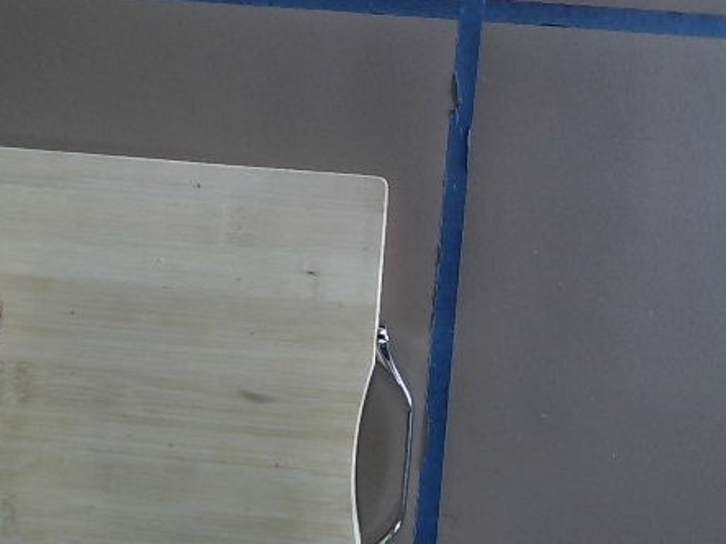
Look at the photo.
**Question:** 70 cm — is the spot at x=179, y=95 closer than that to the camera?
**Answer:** yes

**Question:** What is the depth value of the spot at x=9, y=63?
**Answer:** about 34.8 cm

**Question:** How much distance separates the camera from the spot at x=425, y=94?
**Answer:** about 33.8 cm

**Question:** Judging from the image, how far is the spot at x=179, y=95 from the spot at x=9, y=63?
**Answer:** about 8.0 cm

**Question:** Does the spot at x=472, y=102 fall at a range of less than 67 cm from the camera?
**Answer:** yes

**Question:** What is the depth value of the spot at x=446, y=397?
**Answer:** about 33.7 cm

